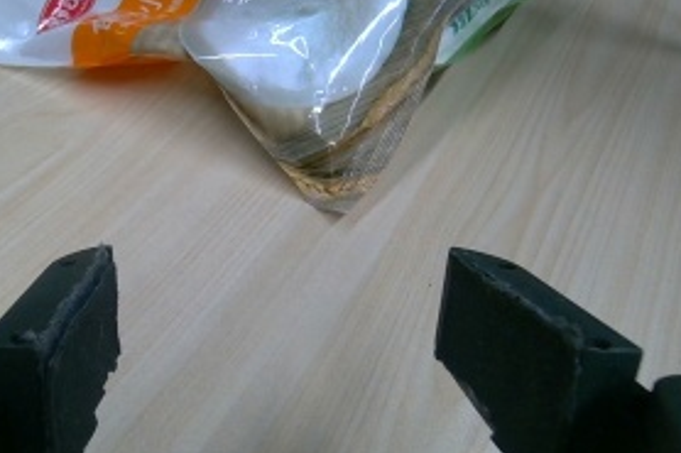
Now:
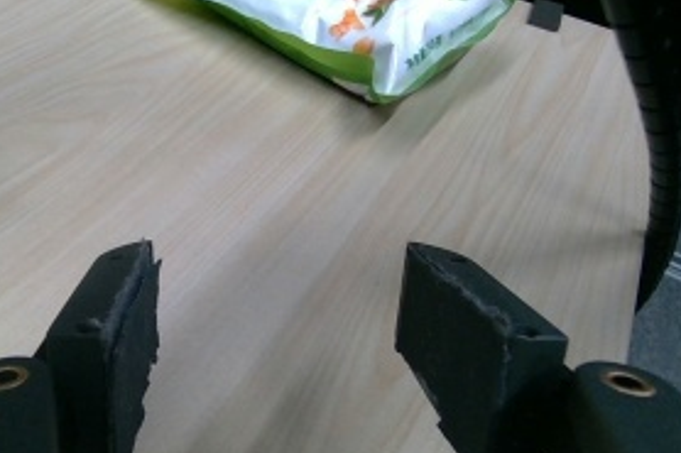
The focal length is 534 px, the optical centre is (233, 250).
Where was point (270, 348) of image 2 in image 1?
[311, 368]
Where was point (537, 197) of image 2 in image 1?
[608, 173]
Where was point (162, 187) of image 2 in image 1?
[181, 183]
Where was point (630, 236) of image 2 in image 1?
out of view
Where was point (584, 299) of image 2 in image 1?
[672, 294]
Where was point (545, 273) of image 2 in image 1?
[623, 263]
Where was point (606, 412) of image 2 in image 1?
on the gripper
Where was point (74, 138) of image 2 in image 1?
[82, 132]
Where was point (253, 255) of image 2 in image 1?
[286, 258]
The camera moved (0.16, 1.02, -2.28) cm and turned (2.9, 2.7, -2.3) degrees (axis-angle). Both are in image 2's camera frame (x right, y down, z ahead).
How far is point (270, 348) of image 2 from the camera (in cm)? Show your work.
Match in image 1: (311, 368)
Lens distortion: small
Corrected for the turn = (311, 368) rotated by (-2.9, -2.7, 2.3) degrees = (281, 399)
Parallax in y = 399 - 348 = 51 px
Pixels from centre = 399 - 250 = 149 px
Depth = (focal length * move down - pixels from centre * move ahead) / parallax = (534 * 1.02 - 149 * (-2.28)) / 51 = (544.68 - (-339.72)) / 51 = 884.4 / 51 = 17.3 cm
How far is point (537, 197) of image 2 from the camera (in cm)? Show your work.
Match in image 1: (608, 173)
Lens distortion: small
Corrected for the turn = (608, 173) rotated by (-2.9, -2.7, 2.3) degrees = (572, 216)
Parallax in x = 572 - 537 = 35 px
Pixels from centre = 572 - 233 = 339 px
Depth = (focal length * move right - pixels from centre * move ahead) / parallax = (534 * 0.16 - 339 * (-2.28)) / 35 = (85.44 - (-772.92)) / 35 = 858.36 / 35 = 24.5 cm
